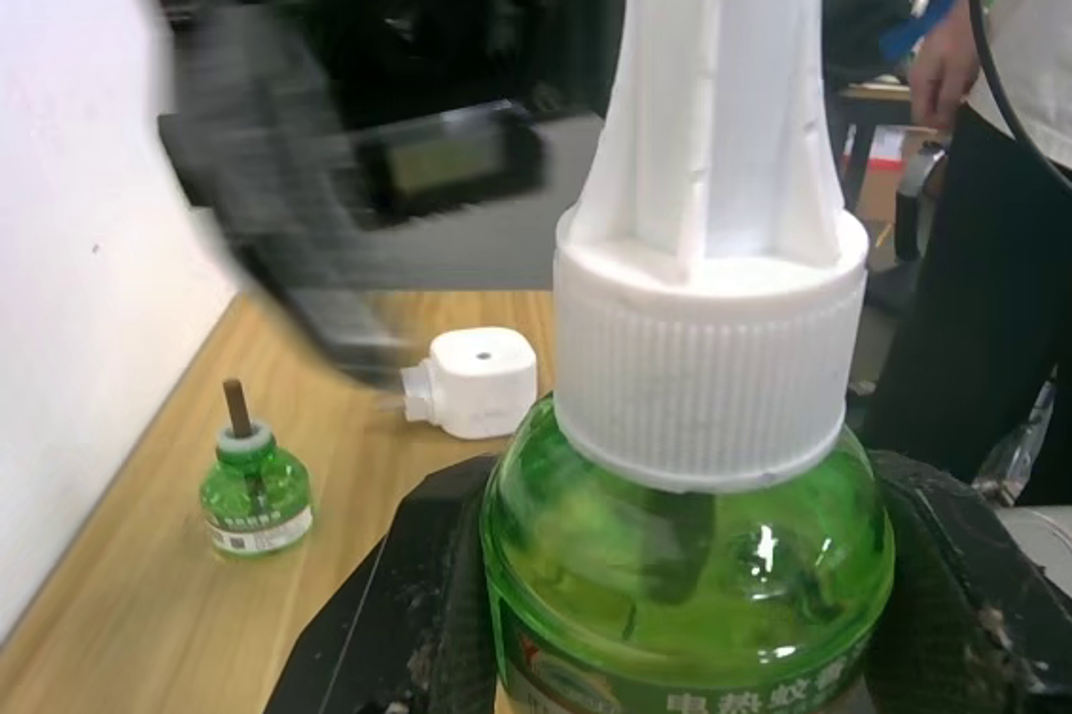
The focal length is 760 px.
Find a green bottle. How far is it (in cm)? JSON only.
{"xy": [254, 493], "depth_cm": 33.2}
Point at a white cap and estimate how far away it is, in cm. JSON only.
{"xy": [713, 252], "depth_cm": 5.9}
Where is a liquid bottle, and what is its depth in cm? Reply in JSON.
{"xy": [688, 536], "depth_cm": 6.4}
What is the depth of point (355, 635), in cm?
6.2
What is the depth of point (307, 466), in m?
0.383
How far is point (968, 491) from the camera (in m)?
0.074
